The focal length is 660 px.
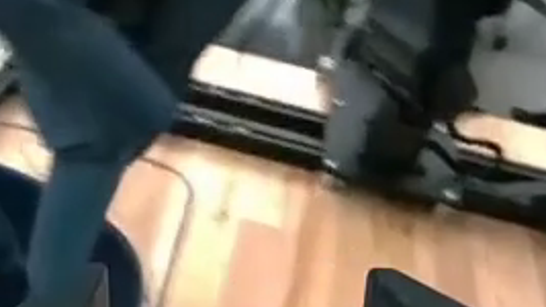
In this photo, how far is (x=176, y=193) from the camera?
0.579 m

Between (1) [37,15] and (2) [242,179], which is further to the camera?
(2) [242,179]

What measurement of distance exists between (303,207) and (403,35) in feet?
0.554

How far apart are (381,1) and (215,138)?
199mm

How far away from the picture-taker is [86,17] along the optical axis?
216 millimetres

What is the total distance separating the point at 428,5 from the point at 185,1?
0.954 ft

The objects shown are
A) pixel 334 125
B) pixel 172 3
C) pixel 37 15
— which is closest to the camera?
pixel 37 15

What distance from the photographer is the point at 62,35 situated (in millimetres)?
212

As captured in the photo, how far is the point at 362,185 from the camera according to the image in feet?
2.081

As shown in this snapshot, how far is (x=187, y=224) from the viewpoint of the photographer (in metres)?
0.550

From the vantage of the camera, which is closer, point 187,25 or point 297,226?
point 187,25

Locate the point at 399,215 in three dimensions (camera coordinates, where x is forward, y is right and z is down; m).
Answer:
(0.625, 0.114, 0.058)

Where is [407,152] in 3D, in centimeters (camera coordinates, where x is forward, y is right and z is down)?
(64.0, 12.4, 0.0)

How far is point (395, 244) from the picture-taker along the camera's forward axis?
591mm

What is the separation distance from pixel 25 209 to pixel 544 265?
1.495ft

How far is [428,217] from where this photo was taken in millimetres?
631

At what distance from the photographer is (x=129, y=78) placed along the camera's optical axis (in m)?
0.226

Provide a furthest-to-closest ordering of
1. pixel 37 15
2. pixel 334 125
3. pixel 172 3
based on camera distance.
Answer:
pixel 334 125 → pixel 172 3 → pixel 37 15

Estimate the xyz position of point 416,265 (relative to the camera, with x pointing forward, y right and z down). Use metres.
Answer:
(0.574, 0.119, 0.095)

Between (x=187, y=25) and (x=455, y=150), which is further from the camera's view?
(x=455, y=150)

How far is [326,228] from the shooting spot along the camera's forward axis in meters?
0.588

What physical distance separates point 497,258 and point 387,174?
12.0cm

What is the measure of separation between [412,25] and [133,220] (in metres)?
0.274
